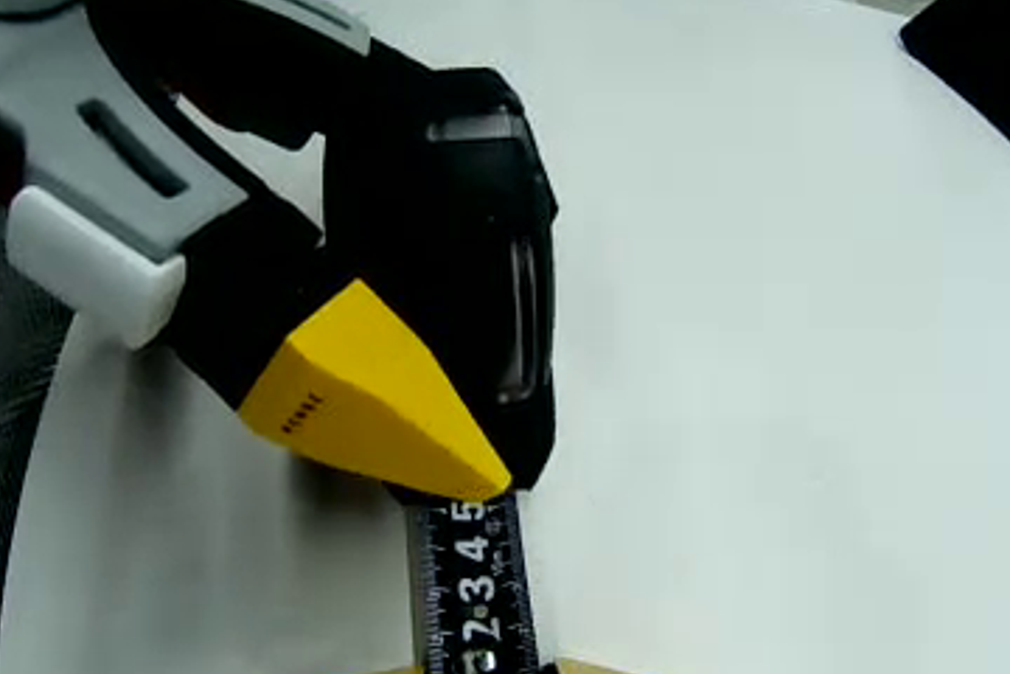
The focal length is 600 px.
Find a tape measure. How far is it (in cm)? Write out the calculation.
Location: (478, 627)
Endpoints: (416, 623), (530, 608)
Span in pixels = √((530 − 416)² + (623 − 608)²) = 115 px
True span ≈ 2.5 cm
Depth = focal length × true span / span in pixels = 600 × 2.5 / 115 = 13.0 cm
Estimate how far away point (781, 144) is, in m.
0.25
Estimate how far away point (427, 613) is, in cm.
12.3
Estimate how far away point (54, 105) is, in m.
0.07
